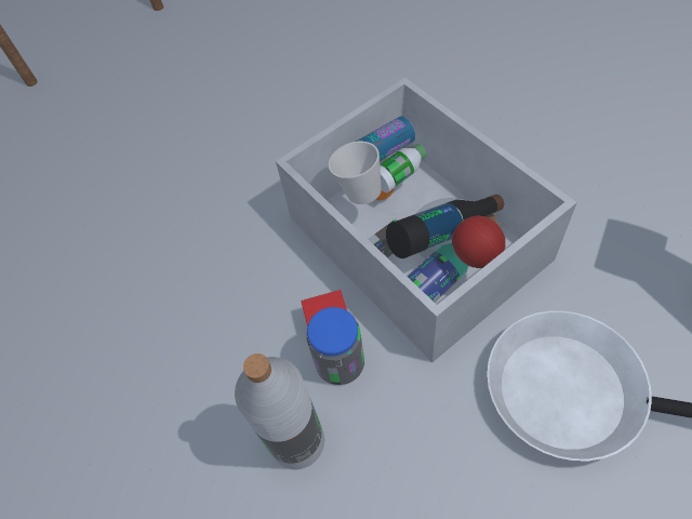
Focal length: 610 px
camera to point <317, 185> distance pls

About 115.2 centimeters

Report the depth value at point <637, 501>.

About 87.1 centimeters

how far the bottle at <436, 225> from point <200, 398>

About 48.2 centimeters

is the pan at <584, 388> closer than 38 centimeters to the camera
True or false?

False

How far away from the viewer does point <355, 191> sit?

About 102.7 centimeters

